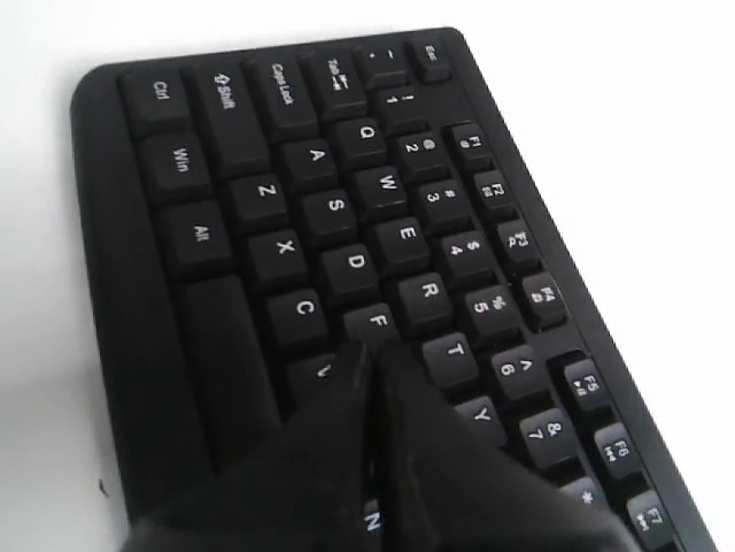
how far to the keyboard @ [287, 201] from the fingertips
[a] 3.0 inches
[b] 0.7 inches
[c] 1.8 inches
[d] 1.1 inches
[a] 3.0 inches
